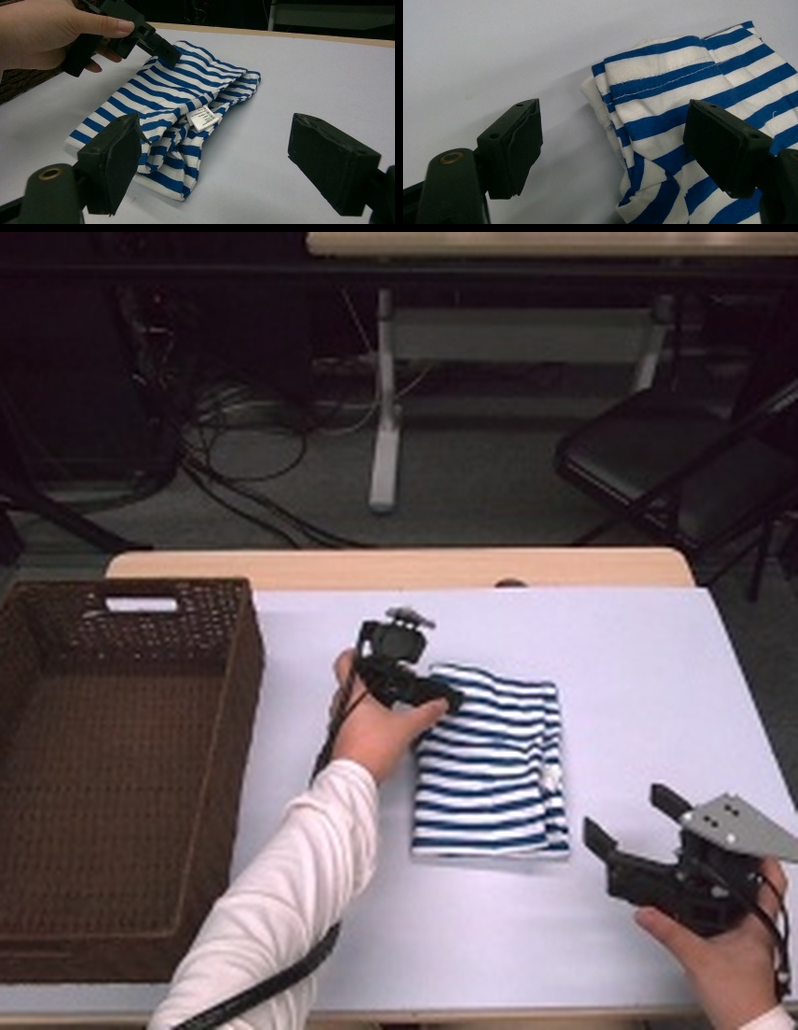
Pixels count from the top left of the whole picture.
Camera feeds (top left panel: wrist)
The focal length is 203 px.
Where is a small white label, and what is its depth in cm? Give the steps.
Pixel: (205, 117)
Edges: (189, 124), (213, 112)
Size in pixels = √((213 − 189)² + (124 − 112)²) = 27 px
Actual size ≈ 2.7 cm
Depth = focal length × actual size / size in pixels = 203 × 2.7 / 27 = 20.3 cm
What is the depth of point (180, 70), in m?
0.273
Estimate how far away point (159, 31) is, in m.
0.491
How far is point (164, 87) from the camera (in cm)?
25.5
